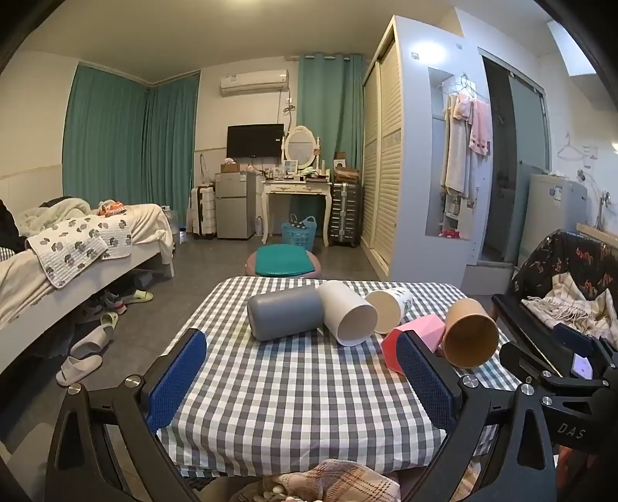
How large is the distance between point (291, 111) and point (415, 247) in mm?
2317

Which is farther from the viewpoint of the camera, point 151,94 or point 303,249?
point 151,94

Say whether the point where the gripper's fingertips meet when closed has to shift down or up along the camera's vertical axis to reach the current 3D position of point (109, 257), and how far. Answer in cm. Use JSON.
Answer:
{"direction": "up", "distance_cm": 7.7}

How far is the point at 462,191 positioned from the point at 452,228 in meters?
0.294

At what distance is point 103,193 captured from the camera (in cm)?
220.7

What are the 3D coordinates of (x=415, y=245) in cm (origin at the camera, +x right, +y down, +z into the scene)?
(75.3, -12.6, 143.5)

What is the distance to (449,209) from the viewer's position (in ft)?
4.435

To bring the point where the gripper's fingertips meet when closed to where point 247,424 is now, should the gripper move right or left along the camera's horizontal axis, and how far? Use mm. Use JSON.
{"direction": "left", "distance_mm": 55}

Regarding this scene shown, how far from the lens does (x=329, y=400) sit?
9.33 inches

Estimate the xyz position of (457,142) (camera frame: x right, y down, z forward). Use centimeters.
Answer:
(99.3, -77.7, 111.4)

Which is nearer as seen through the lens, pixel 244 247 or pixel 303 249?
pixel 303 249

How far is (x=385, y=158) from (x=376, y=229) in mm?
649

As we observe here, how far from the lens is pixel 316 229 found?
9.410ft

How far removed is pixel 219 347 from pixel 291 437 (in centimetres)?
17.7

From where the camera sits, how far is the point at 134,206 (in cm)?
135.2

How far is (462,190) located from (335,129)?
1926 millimetres

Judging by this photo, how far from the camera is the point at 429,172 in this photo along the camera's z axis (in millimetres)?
1258

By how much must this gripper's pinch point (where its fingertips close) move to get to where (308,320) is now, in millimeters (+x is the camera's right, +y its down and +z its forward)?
(12, 47, 214)

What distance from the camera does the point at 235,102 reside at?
256.1 cm

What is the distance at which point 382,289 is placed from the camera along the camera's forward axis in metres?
0.511

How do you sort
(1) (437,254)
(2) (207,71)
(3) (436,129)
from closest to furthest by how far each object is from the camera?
(3) (436,129)
(1) (437,254)
(2) (207,71)

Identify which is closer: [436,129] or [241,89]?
[436,129]

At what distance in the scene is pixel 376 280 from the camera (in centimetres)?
182.4

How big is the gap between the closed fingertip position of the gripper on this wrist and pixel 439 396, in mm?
83

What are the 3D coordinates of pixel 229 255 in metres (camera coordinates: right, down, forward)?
(-0.707, -0.091, 2.292)

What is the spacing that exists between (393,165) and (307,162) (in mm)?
1368

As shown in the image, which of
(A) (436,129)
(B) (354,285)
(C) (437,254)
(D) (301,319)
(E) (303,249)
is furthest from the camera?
(C) (437,254)
